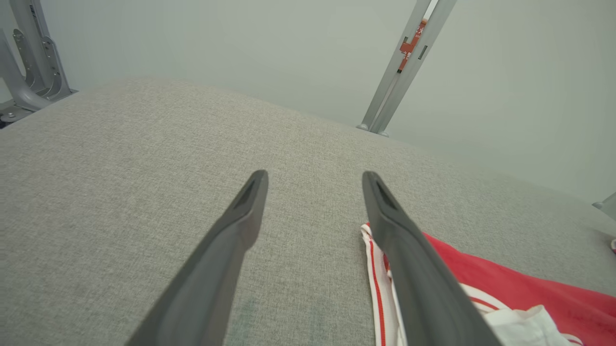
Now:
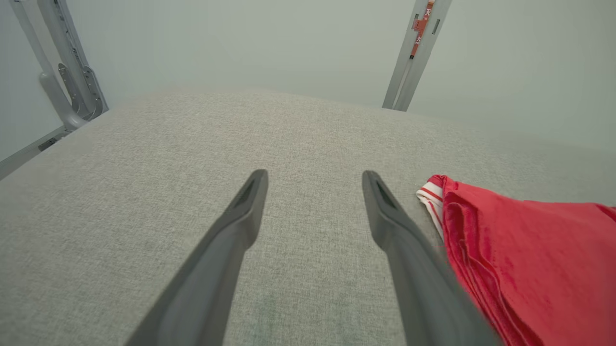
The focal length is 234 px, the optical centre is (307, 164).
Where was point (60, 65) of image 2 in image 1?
[16, 31]
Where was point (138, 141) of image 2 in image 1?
[85, 148]
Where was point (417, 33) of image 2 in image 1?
[404, 56]
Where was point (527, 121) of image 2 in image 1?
[494, 153]
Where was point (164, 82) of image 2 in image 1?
[134, 65]
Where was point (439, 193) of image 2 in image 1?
hidden
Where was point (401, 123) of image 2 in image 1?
[378, 152]
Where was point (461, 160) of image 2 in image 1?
[432, 200]
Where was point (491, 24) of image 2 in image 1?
[474, 57]
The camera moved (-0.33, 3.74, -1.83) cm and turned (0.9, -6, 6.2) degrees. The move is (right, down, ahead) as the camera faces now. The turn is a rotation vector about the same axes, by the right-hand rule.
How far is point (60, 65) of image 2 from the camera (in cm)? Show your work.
Match in image 1: (16, 31)
Lens distortion: too large to triangulate
Depth by eye ≈ 69.6 cm
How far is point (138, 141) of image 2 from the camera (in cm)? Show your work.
Match in image 1: (85, 148)
Lens distortion: too large to triangulate
Depth by eye ≈ 26.8 cm
